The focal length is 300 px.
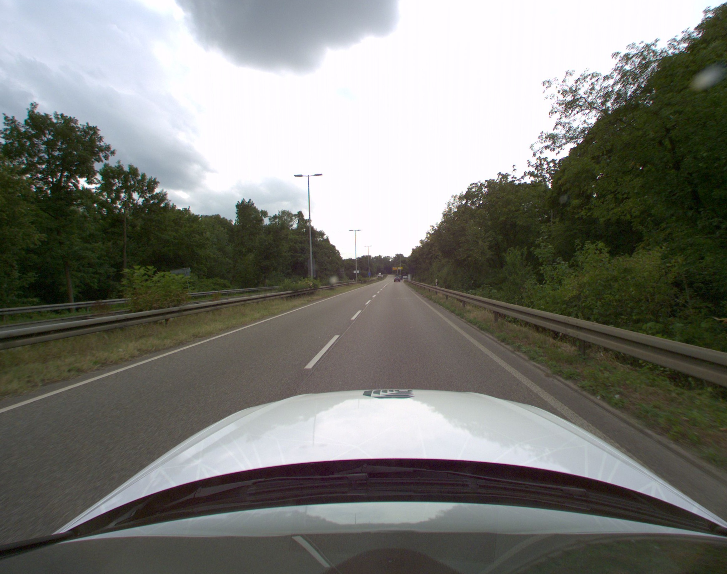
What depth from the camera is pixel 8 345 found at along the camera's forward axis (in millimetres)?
5503

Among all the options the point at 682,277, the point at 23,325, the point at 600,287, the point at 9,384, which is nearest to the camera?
the point at 9,384

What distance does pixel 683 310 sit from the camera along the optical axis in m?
6.74

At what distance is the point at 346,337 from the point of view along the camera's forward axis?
792 cm

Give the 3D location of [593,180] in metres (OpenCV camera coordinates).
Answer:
(5.81, -2.63, 7.14)

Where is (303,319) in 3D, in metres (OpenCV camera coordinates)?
(-2.18, 1.19, 11.48)

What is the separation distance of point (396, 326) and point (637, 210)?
276 inches

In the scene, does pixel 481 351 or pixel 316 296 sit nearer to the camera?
pixel 481 351

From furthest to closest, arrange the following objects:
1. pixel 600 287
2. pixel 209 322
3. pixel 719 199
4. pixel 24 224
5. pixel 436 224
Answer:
1. pixel 436 224
2. pixel 24 224
3. pixel 209 322
4. pixel 600 287
5. pixel 719 199

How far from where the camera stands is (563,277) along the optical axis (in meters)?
12.1

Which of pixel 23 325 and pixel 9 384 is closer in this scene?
pixel 9 384

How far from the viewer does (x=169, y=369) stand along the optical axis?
5.56 meters

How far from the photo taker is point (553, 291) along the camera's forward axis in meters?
10.4

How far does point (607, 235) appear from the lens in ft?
77.4

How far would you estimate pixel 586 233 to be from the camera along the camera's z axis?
82.6 ft

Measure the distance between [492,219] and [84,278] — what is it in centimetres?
3986

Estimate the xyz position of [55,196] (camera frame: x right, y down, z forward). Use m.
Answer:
(-23.67, -6.98, 24.88)

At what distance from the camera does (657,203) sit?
5807mm

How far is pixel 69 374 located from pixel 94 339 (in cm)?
216

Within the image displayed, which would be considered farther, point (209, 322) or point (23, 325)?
point (209, 322)

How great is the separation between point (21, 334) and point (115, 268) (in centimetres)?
4124

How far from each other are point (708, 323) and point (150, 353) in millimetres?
11737

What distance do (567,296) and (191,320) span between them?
1201 cm
